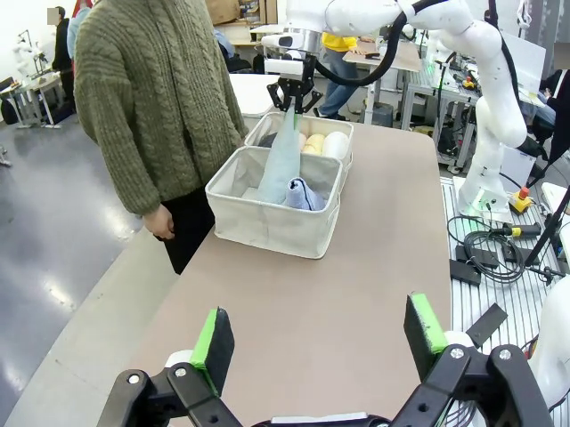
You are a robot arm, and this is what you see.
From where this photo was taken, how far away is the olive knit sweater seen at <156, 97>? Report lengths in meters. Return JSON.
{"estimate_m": 0.694}
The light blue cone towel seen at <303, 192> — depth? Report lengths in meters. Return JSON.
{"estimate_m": 0.642}
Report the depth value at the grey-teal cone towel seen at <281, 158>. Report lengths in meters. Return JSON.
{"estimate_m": 0.720}
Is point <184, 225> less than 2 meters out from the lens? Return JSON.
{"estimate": true}
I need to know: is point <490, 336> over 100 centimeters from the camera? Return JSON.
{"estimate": false}
